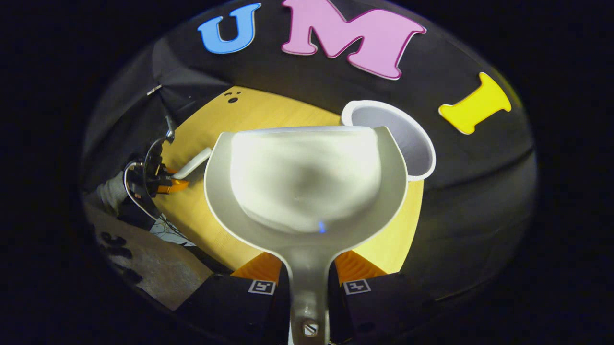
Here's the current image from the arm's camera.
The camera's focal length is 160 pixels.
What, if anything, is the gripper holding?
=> The gripper is holding a pale dustpan by its handle.
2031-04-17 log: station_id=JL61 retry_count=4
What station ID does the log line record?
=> JL61
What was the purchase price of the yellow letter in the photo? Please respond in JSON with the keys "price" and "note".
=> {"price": null, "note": "The price cannot be determined from the photo."}
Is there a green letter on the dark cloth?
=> No, there is not.
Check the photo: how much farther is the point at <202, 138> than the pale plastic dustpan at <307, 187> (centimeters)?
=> 34.4
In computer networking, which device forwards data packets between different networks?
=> A router.
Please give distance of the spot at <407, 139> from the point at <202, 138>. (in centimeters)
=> 73.8
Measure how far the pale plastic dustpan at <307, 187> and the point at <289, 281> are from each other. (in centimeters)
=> 11.3
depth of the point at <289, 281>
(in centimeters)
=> 7.9
